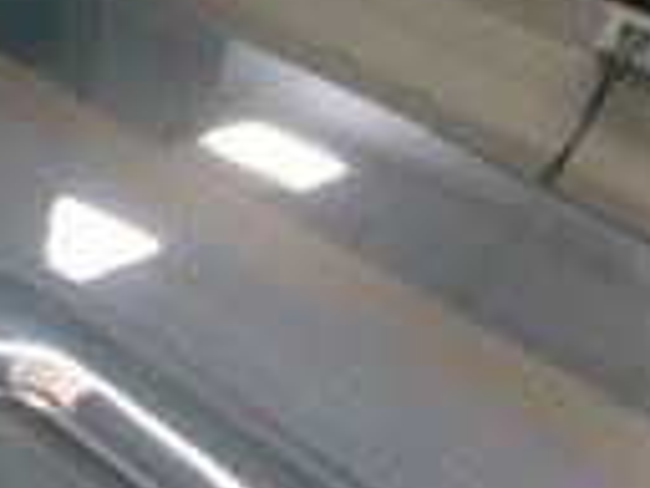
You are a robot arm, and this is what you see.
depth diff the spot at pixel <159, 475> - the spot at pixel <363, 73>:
-1432 millimeters
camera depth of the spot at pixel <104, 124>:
348 millimeters
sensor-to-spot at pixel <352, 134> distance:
313 millimeters
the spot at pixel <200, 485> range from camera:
147 millimeters
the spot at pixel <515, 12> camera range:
1457 millimeters
